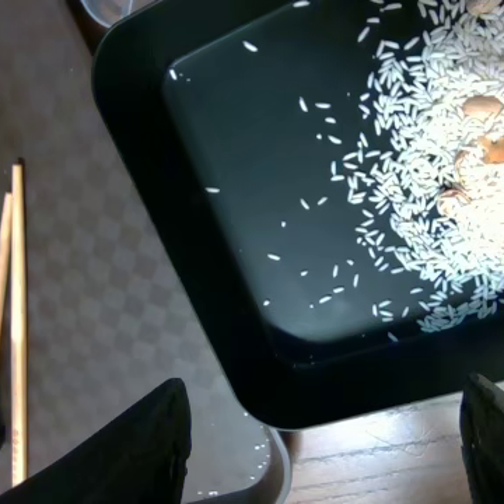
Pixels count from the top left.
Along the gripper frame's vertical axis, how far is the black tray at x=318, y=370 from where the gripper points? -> 8.6 cm down
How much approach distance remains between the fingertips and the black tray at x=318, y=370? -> 12.0 cm
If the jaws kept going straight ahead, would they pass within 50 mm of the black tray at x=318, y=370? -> no
